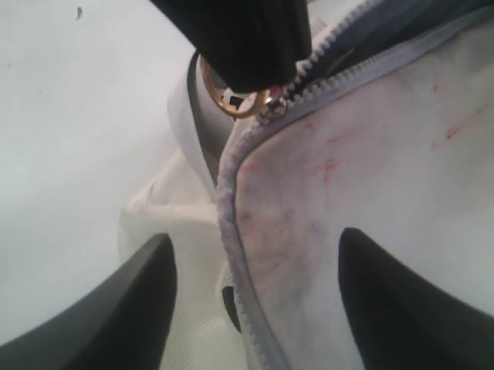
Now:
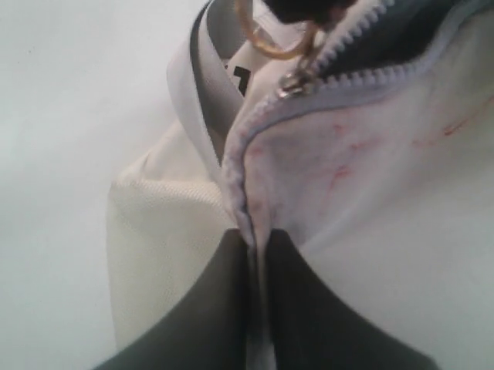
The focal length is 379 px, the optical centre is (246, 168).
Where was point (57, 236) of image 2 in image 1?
[61, 268]
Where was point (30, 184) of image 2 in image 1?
[33, 221]
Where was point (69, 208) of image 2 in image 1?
[70, 241]
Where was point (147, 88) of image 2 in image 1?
[137, 124]
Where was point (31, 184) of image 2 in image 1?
[34, 221]
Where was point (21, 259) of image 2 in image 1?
[28, 293]
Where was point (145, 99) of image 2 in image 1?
[136, 135]
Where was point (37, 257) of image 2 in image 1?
[43, 290]
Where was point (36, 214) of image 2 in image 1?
[40, 249]
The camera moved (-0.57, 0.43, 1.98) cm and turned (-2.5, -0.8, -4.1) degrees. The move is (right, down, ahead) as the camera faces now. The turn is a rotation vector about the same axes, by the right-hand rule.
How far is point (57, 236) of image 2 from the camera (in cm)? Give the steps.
In image 1: (61, 268)
Lens distortion: small
Corrected for the turn = (61, 268) rotated by (2.5, 0.8, 4.1) degrees = (63, 237)
Disparity in x = 63 - 57 = 6 px, too small to triangulate
Estimated depth ≈ 23.9 cm
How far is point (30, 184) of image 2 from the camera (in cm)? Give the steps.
In image 1: (33, 221)
Lens distortion: small
Corrected for the turn = (33, 221) rotated by (2.5, 0.8, 4.1) degrees = (38, 189)
Disparity in x = 38 - 30 = 8 px, too small to triangulate
Estimated depth ≈ 24.7 cm
